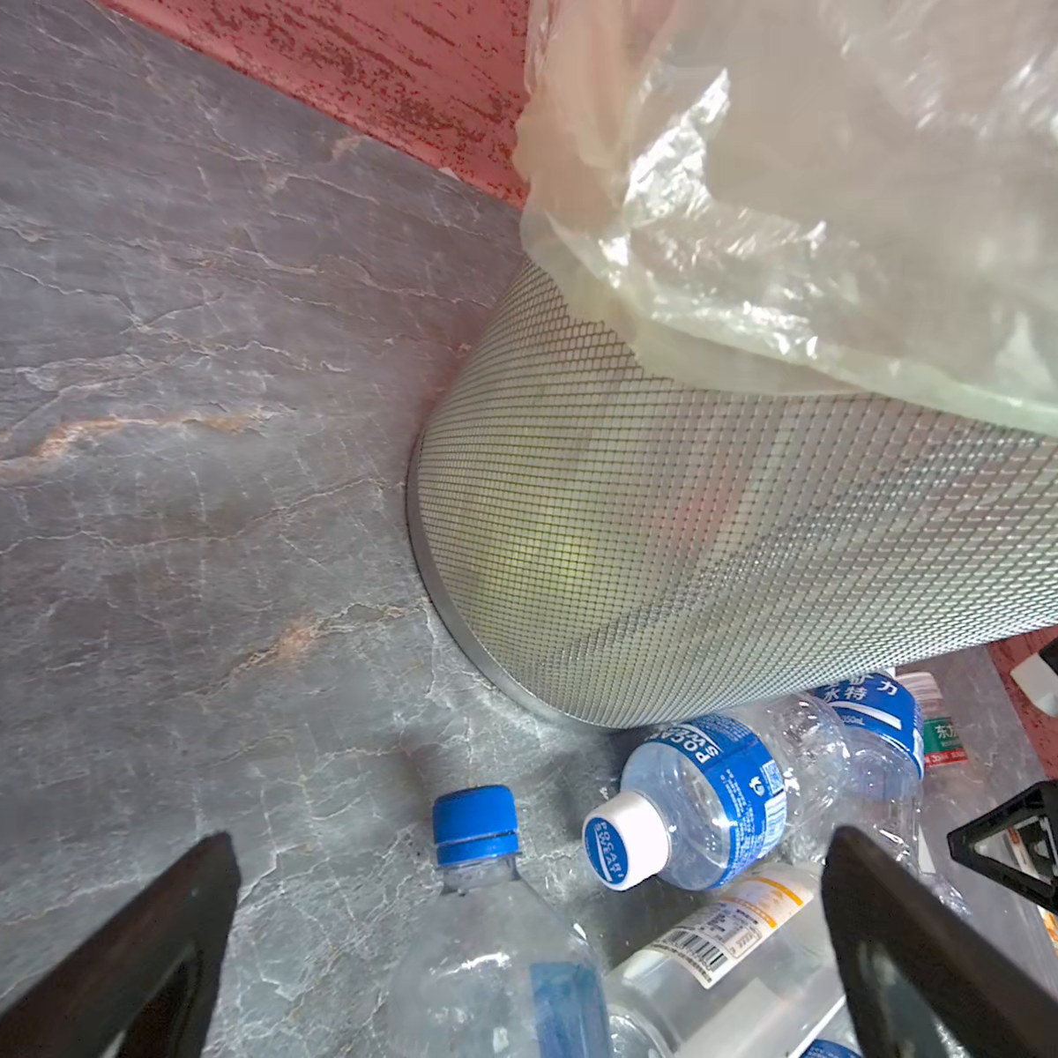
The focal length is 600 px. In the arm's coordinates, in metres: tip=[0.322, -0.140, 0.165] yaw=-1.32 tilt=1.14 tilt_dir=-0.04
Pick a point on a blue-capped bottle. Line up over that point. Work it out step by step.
Blue-capped bottle: at (477, 825)
Going straight down, the gripper lands at: (278, 917)
Error right in the image ~ 0.051 m
Error up in the image ~ 0.025 m
Image right, in the arm's axes = (cos(yaw), sin(yaw)) = (cos(-1.32), sin(-1.32)) = (0.248, -0.969)
Image up, in the arm's axes = (-sin(yaw), cos(yaw)) = (0.969, 0.248)
Move = error right * image right + error up * image up = 0.051 * (0.248, -0.969) + 0.025 * (0.969, 0.248) = (0.037, -0.043) m
Target = tip + move = (0.322, -0.140) + (0.037, -0.043) = (0.359, -0.183) m
Length of the move = sqrt(0.037**2 + (-0.043)**2) = 0.057 m
Already lined up (within 0.02 m)? 0.057 >= 0.02, so no
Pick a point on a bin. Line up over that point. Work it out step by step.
Bin: at (788, 549)
Going straight down, the gripper lands at: (278, 917)
Error right in the image ~ 0.084 m
Error up in the image ~ 0.080 m
Image right, in the arm's axes = (cos(yaw), sin(yaw)) = (cos(-1.32), sin(-1.32)) = (0.248, -0.969)
Image up, in the arm's axes = (-sin(yaw), cos(yaw)) = (0.969, 0.248)
Move = error right * image right + error up * image up = 0.084 * (0.248, -0.969) + 0.080 * (0.969, 0.248) = (0.098, -0.062) m
Target = tip + move = (0.322, -0.140) + (0.098, -0.062) = (0.420, -0.202) m
Length of the move = sqrt(0.098**2 + (-0.062)**2) = 0.116 m
Already lined up (within 0.02 m)? 0.116 >= 0.02, so no
